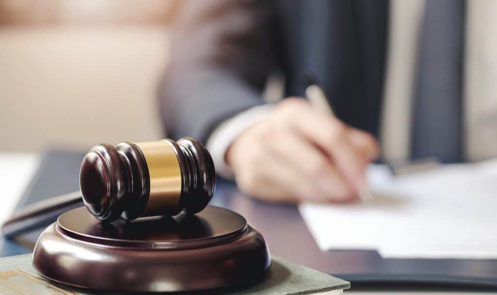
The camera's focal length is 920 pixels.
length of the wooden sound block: 108mm
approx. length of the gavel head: 65mm
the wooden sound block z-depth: 421mm
